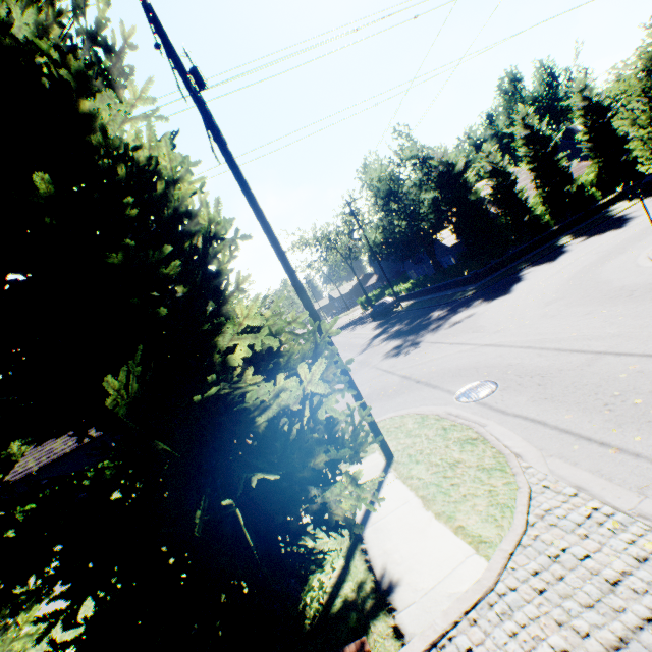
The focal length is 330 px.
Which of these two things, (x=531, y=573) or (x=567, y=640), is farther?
(x=531, y=573)

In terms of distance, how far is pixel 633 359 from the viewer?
6.70m

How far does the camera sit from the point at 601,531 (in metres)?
3.87

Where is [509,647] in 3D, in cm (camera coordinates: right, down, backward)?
(185, 323, -328)

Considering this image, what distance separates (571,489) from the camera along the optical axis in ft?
15.1

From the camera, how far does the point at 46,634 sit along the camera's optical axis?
10.3 ft

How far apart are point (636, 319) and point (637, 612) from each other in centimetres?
755

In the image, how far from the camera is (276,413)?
383 centimetres

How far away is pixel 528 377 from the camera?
8.12 meters

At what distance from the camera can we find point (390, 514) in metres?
5.84

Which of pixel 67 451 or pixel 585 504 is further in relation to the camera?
pixel 67 451

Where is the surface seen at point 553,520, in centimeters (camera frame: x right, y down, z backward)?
(300, 256, -430)

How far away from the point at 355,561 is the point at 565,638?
2.92 metres

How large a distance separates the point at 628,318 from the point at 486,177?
2289 cm

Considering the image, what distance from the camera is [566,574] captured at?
3.63 meters

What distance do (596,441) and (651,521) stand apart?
1.62 metres

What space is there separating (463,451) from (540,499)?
1829mm

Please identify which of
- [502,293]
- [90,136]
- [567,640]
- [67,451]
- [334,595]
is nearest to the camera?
[567,640]

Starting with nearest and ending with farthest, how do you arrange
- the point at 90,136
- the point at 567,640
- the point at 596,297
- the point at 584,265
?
the point at 567,640 < the point at 90,136 < the point at 596,297 < the point at 584,265

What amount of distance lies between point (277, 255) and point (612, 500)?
683cm

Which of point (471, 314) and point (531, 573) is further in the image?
point (471, 314)

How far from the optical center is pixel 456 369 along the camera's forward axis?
428 inches

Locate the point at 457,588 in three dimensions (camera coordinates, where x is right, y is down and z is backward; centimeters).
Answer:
(163, 325, -404)
